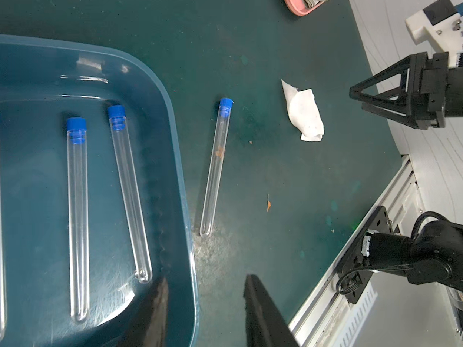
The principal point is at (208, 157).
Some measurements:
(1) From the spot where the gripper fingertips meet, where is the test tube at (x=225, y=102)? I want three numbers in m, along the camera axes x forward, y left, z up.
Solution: [0.215, -0.024, 0.108]
